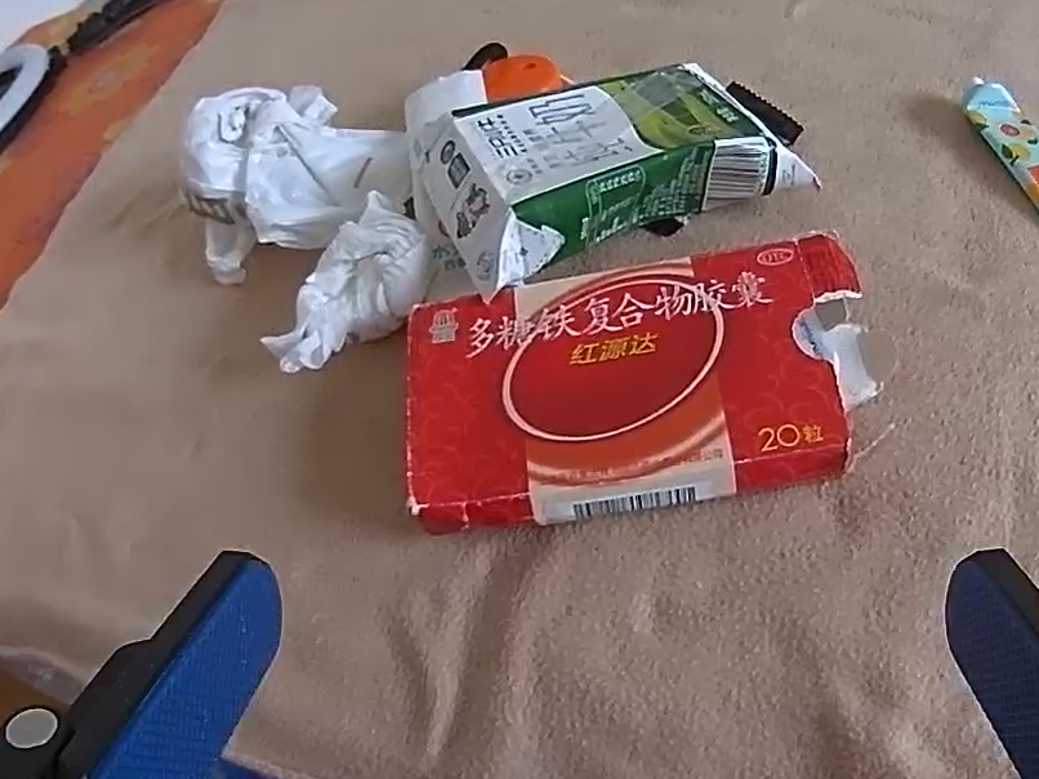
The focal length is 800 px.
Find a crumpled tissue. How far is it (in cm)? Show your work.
Pixel: (359, 294)
Endpoints: (306, 371), (411, 219)
Apparent size = √((411 − 306)² + (371 − 219)²) = 185 px
Actual size ≈ 6.8 cm
Depth = focal length × actual size / apparent size = 800 × 6.8 / 185 = 29.4 cm
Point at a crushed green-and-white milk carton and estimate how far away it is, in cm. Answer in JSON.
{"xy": [592, 177], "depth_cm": 27.1}
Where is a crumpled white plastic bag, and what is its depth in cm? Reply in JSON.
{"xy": [268, 165], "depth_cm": 32.9}
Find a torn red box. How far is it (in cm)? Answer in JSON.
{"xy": [631, 392], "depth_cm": 23.9}
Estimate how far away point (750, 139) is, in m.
0.29
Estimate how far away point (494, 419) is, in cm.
24.1
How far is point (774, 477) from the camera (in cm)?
22.8
